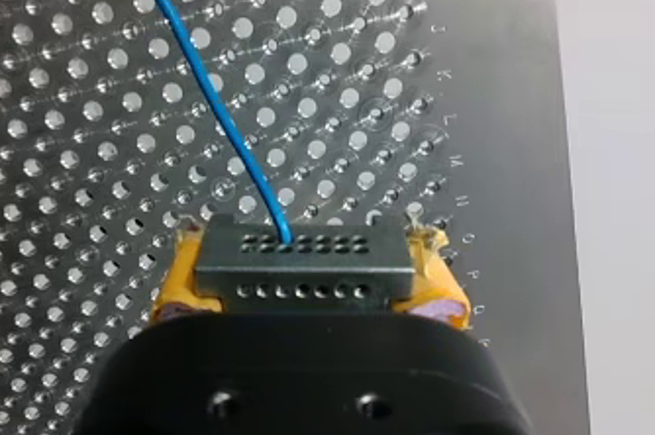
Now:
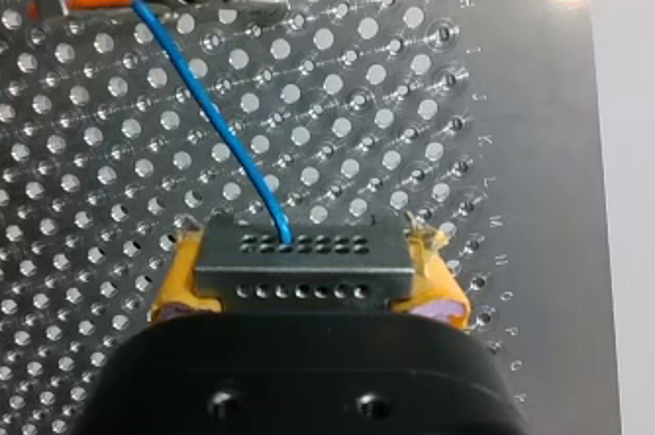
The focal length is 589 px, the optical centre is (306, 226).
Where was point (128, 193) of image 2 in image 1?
[129, 169]
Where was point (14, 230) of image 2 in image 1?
[12, 209]
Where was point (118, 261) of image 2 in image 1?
[121, 239]
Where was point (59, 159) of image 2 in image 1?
[58, 135]
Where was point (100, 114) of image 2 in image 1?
[100, 88]
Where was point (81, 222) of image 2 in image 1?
[82, 200]
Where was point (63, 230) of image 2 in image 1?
[64, 208]
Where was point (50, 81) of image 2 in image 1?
[46, 53]
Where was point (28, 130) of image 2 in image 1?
[25, 105]
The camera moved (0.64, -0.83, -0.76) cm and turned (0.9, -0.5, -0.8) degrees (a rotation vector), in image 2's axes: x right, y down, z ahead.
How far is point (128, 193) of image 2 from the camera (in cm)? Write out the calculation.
In image 1: (129, 169)
Lens distortion: small
With the camera's turn undone = (129, 169) rotated by (-0.9, 0.5, 0.8) degrees = (136, 176)
Shift in y = 176 − 193 = -17 px
Pixels from centre = 176 − 226 = -50 px
Depth = (focal length × move down − pixels from centre × move ahead) ÷ shift = (589 × (-0.83) − (-50) × (-0.76)) ÷ (-17) = (-488.87 − 38) ÷ (-17) = -526.87 ÷ (-17) = 31.0 cm
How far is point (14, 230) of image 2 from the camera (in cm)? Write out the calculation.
In image 1: (12, 209)
Lens distortion: small
With the camera's turn undone = (12, 209) rotated by (-0.9, 0.5, 0.8) degrees = (19, 214)
Shift in y = 214 − 230 = -16 px
Pixels from centre = 214 − 226 = -12 px
Depth = (focal length × move down − pixels from centre × move ahead) ÷ shift = (589 × (-0.83) − (-12) × (-0.76)) ÷ (-16) = (-488.87 − 9.12) ÷ (-16) = -497.99 ÷ (-16) = 31.1 cm
